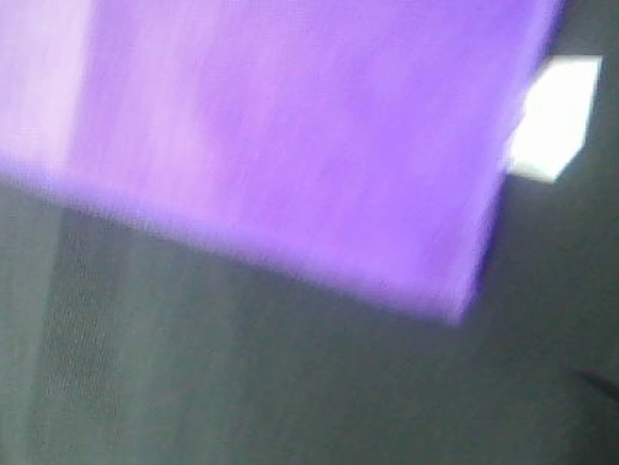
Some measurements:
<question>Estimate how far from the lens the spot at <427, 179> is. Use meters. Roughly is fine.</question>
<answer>0.25 m.</answer>
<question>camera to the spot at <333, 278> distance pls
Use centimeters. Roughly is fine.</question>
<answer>27 cm.</answer>
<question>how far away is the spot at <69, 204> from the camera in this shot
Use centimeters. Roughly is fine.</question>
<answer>32 cm.</answer>
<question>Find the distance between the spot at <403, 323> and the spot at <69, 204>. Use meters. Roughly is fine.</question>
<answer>0.16 m.</answer>
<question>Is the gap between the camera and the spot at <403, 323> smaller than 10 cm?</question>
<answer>Nope.</answer>
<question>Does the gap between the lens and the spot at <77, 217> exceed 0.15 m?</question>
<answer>Yep.</answer>
